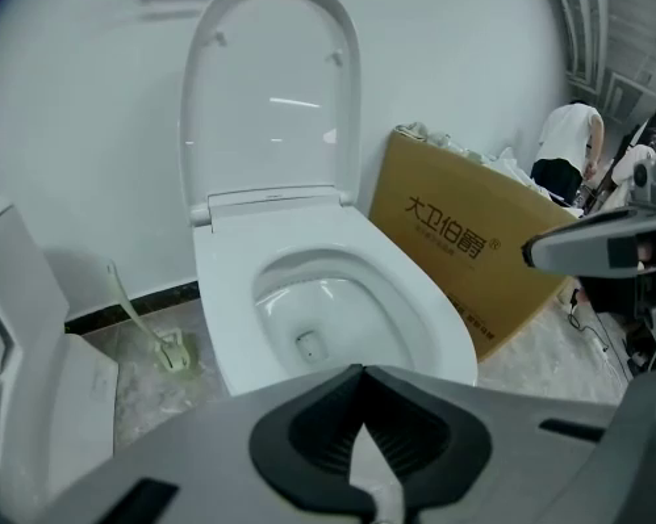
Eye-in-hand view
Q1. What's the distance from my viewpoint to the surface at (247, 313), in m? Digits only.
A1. 0.244

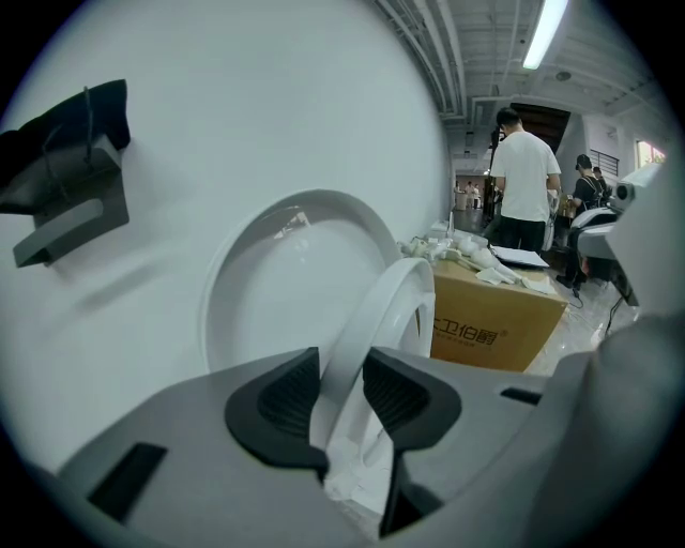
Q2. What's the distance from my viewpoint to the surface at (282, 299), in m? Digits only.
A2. 0.166

